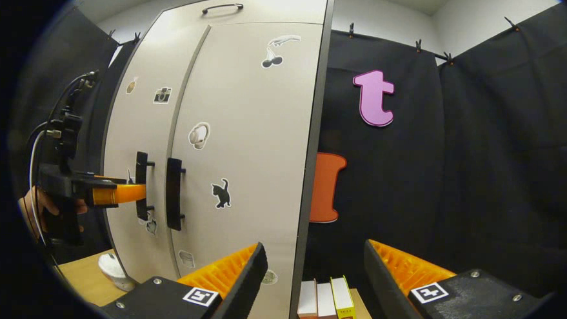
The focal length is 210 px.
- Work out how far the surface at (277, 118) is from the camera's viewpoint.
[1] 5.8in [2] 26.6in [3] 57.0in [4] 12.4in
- 4
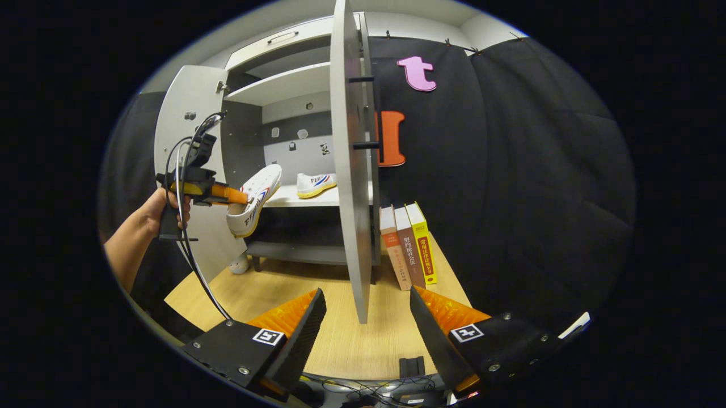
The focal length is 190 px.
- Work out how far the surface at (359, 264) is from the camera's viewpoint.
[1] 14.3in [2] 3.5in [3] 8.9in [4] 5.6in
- 3
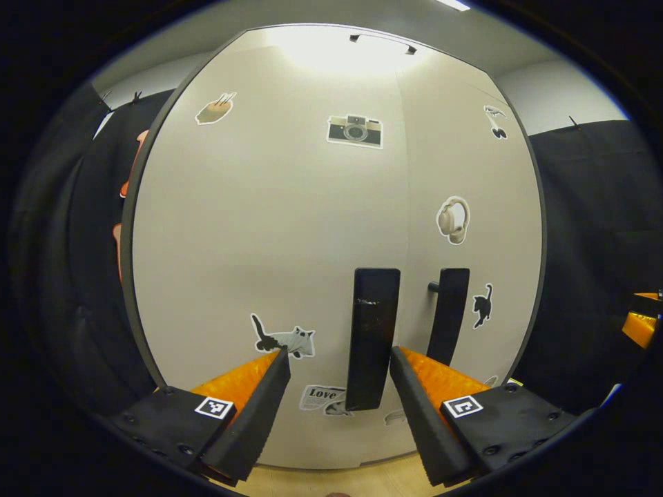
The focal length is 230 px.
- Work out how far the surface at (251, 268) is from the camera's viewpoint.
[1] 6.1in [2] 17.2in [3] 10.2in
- 1
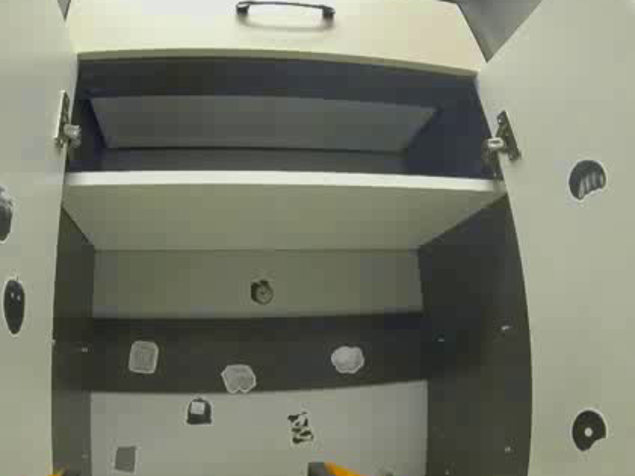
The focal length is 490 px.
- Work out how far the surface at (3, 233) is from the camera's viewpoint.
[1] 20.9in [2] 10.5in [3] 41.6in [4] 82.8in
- 2
